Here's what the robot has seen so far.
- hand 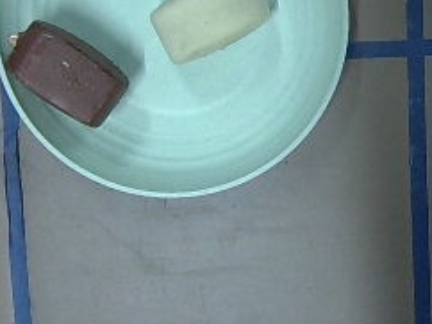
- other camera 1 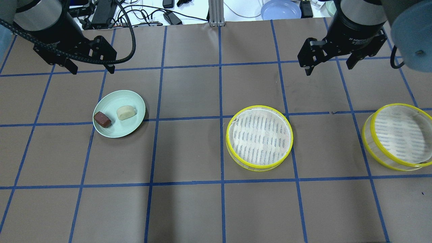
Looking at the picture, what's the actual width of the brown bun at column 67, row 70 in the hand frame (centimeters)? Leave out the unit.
3.8
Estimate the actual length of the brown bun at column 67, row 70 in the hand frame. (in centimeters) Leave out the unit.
6.5
